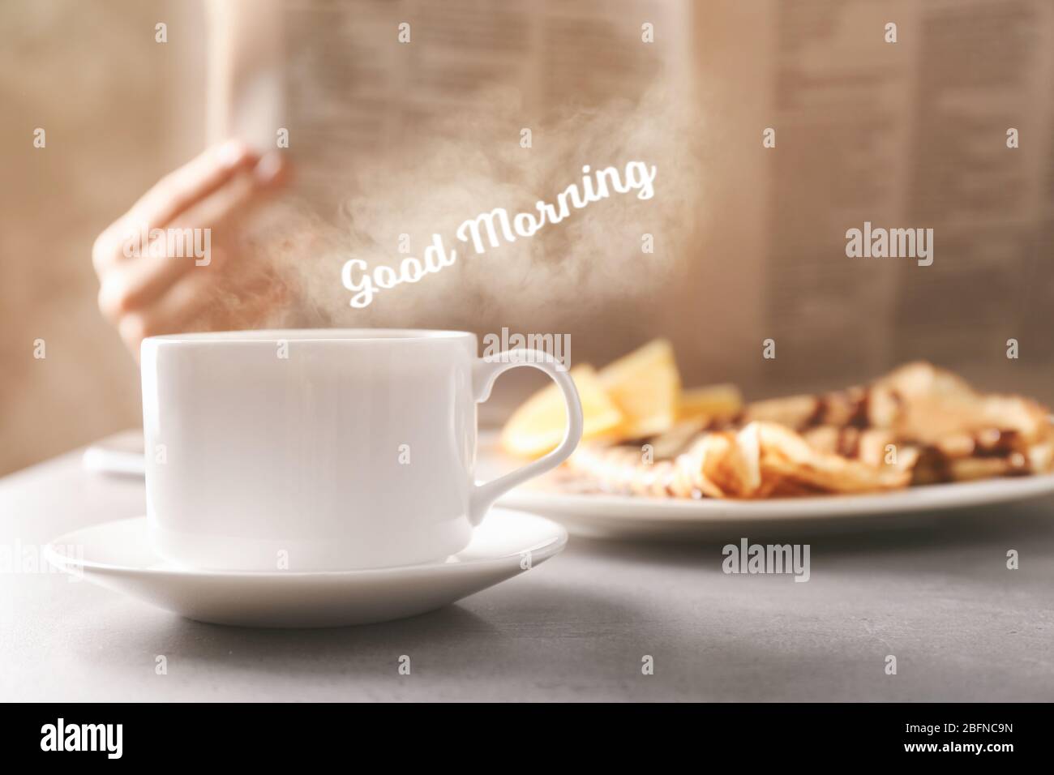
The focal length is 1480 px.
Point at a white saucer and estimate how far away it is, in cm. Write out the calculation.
Location: (306, 593)
Edge pixels: (58, 567), (564, 542)
Apparent span = sqrt((564 - 58)^2 + (567 - 542)^2) = 507 px
Real span ≈ 13.8 cm
Distance = focal length * real span / apparent span = 1480 * 13.8 / 507 = 40.3 cm
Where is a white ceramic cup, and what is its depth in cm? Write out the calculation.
Location: (322, 446)
Edge pixels: (147, 459), (580, 427)
Apparent span = sqrt((580 - 147)^2 + (459 - 427)^2) = 434 px
Real span ≈ 12.0 cm
Distance = focal length * real span / apparent span = 1480 * 12.0 / 434 = 40.9 cm
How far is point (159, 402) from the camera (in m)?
0.417
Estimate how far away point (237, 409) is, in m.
0.407
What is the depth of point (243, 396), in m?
0.407
